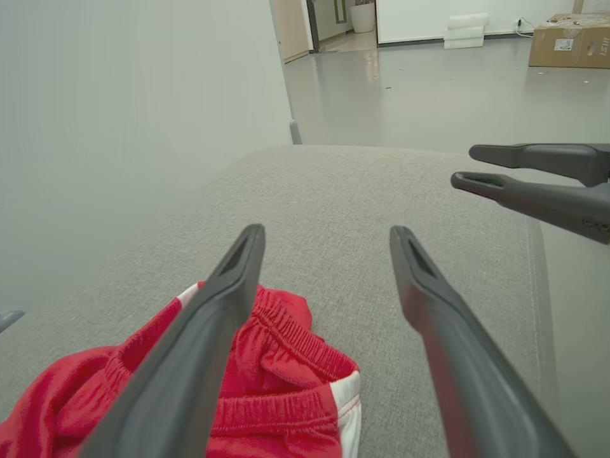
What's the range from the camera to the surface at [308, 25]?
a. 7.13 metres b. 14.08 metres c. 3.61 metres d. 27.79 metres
c
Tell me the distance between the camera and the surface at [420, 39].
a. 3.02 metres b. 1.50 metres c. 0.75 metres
a
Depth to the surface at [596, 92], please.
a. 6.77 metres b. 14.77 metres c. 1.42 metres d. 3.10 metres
c
